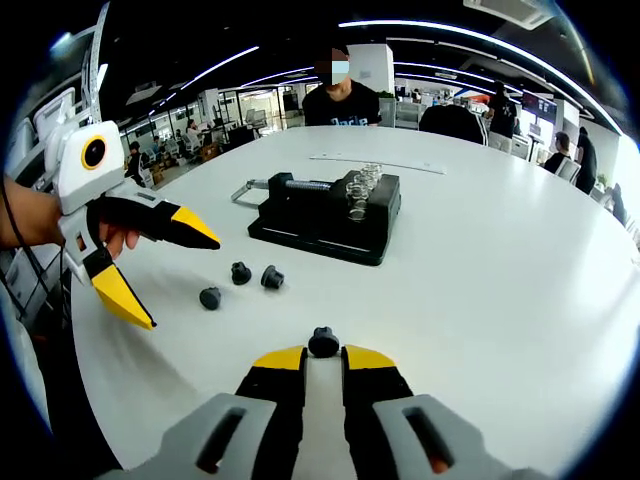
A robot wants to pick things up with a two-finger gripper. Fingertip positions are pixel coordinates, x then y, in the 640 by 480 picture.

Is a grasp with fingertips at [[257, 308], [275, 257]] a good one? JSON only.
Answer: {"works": true}

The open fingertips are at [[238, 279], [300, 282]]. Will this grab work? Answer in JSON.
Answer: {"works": false, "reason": "slips"}

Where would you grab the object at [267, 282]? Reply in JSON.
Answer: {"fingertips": [[258, 275], [291, 290]]}

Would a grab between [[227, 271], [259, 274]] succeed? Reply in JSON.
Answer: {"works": true}

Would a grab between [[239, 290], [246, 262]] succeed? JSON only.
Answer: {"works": true}

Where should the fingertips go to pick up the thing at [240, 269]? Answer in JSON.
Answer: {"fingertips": [[237, 290], [246, 262]]}

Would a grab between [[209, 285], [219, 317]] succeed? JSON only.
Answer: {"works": true}

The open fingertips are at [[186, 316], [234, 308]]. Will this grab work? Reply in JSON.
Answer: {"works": false, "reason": "slips"}

